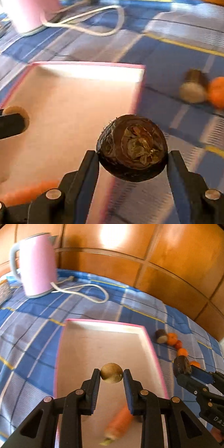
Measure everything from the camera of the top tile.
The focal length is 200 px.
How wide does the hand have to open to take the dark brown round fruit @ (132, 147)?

Around 4.4 cm across.

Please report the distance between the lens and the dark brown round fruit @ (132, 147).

About 11.4 cm from the camera.

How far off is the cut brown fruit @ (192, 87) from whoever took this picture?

About 22.6 cm.

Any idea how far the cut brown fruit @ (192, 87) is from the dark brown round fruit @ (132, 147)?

Estimated: 13.8 cm.

